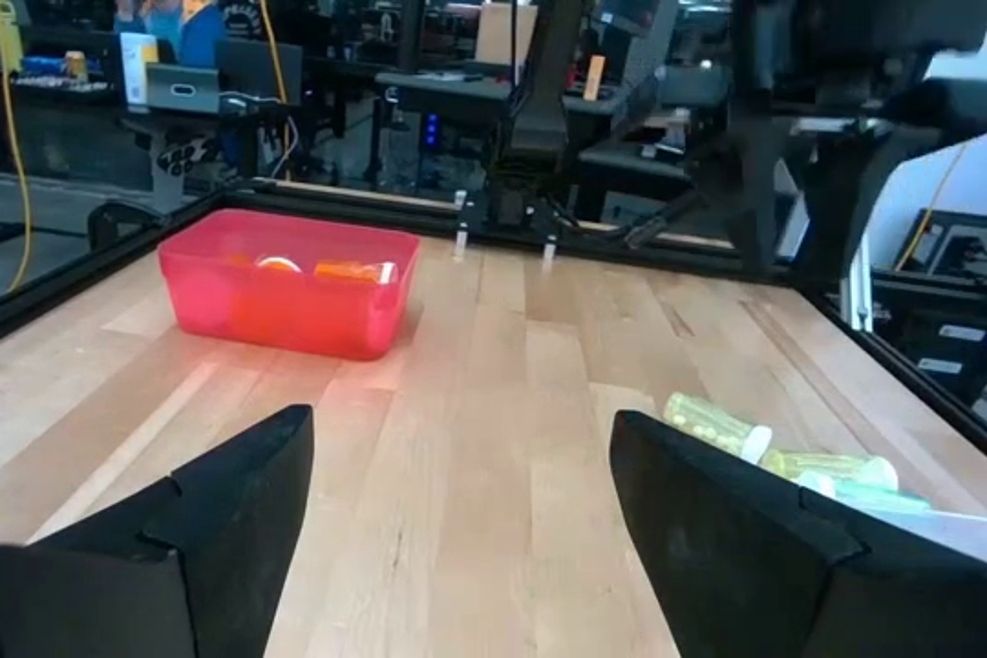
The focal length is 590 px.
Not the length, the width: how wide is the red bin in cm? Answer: 17.8cm
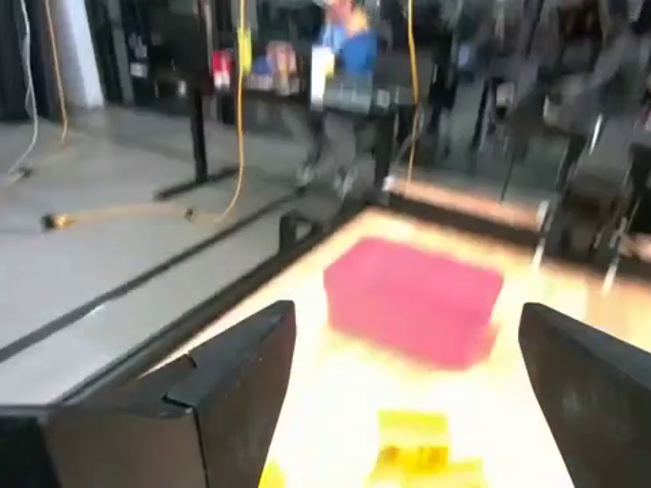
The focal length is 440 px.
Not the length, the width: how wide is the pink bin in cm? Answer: 17.9cm
